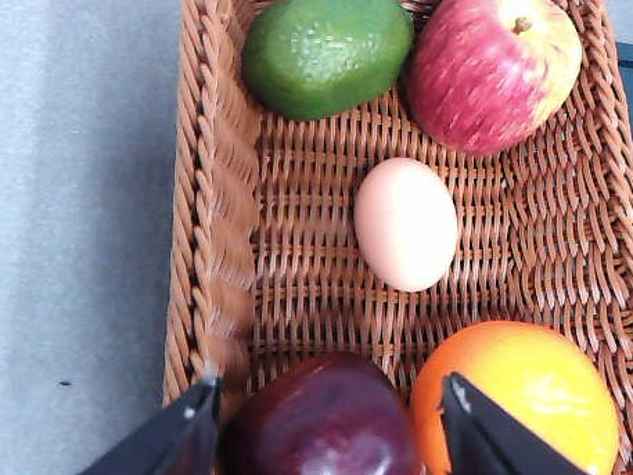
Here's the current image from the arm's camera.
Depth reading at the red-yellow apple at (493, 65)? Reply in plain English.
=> Somewhere near 255 mm.
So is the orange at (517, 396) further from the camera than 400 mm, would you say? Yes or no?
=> no
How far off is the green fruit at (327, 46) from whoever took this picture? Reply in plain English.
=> Around 254 mm.
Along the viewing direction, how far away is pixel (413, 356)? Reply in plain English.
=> It's 284 mm away.
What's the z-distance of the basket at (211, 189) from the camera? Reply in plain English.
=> That's 224 mm.
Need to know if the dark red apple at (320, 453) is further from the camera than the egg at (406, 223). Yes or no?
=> no
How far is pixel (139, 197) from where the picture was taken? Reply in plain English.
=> That's 283 mm.
